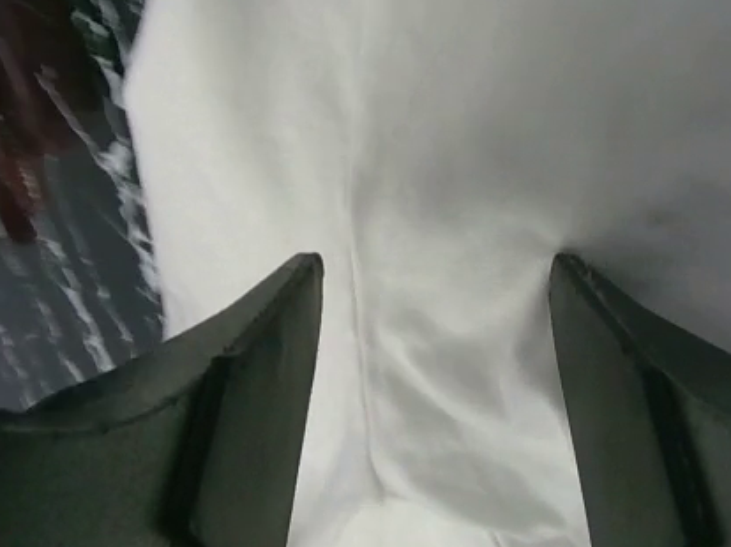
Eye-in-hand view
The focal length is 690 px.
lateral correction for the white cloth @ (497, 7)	Right.
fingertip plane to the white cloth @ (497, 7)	2.9 cm.
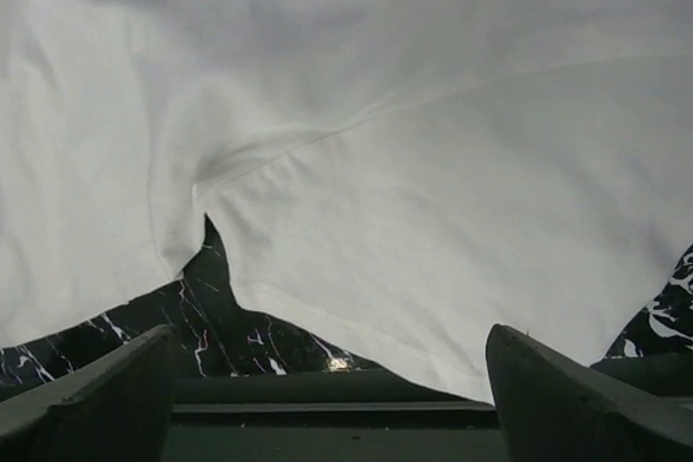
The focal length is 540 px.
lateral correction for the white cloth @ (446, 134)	Right.
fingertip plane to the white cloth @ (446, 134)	9.7 cm.
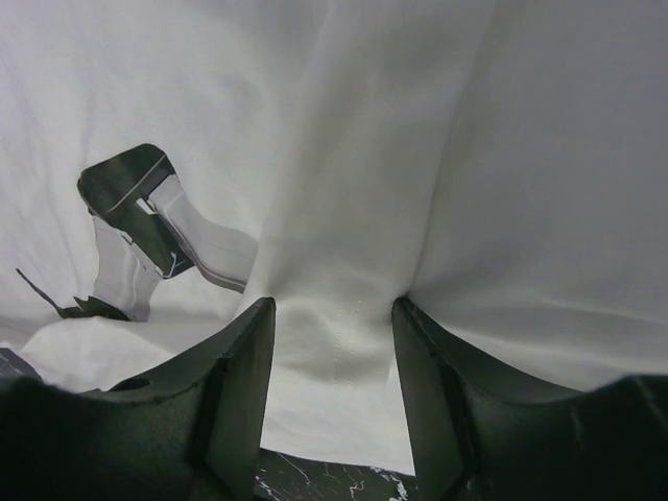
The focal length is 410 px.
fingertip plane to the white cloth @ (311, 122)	2.5 cm.
